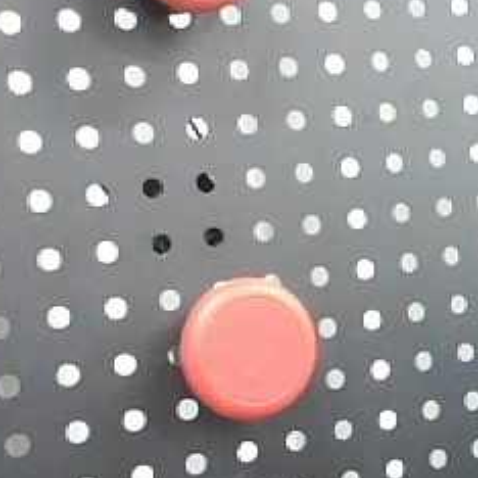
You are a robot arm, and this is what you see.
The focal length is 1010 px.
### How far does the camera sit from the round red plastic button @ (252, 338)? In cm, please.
The round red plastic button @ (252, 338) sits about 27.4 cm away.

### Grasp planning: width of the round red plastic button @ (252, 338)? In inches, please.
1.5 in or so.

